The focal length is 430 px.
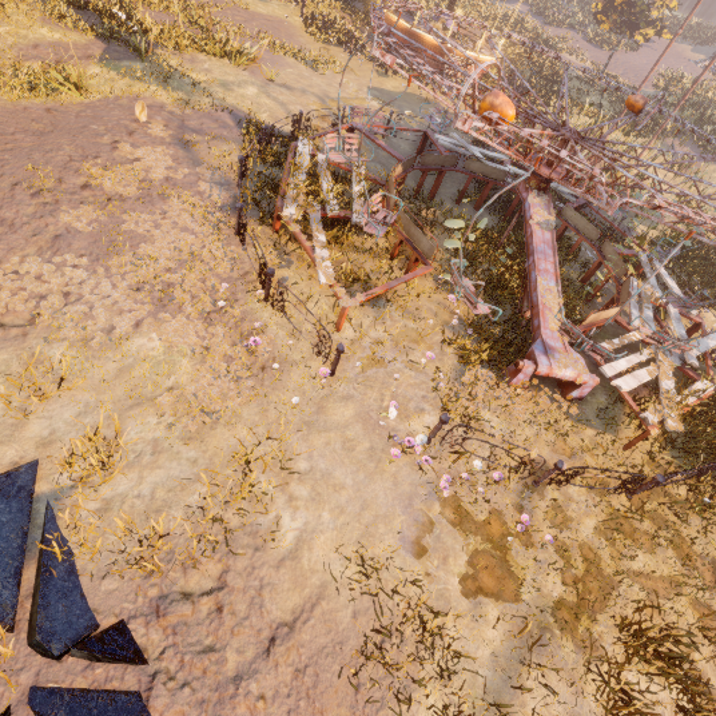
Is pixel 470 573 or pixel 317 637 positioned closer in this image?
pixel 317 637

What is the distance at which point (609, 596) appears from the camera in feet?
20.2

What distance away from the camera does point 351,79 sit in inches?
741

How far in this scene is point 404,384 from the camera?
777cm

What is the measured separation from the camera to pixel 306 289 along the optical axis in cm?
867

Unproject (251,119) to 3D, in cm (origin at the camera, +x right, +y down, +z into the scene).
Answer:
(-313, -705, 1288)

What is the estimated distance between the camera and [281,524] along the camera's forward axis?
5543 millimetres

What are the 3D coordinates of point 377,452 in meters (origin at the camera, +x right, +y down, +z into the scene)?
(0.31, 1.48, 6.64)

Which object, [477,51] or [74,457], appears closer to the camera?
[74,457]

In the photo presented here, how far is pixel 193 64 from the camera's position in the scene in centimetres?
1453

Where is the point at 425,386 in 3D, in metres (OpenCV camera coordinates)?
(1.26, 0.54, 7.87)

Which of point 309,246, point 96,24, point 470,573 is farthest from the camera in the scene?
point 96,24

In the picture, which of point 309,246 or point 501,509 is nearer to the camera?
point 501,509

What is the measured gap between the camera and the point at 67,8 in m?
14.4

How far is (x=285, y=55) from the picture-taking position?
1794 centimetres

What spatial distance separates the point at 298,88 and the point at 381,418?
1448 centimetres

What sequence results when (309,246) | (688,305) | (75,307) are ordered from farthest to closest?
(688,305) > (309,246) > (75,307)

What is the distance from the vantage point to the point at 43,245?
300 inches

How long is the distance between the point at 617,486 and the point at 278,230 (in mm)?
8370

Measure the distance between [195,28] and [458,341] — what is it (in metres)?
15.3

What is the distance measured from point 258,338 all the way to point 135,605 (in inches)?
152

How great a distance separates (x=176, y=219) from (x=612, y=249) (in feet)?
37.6

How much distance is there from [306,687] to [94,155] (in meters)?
10.7
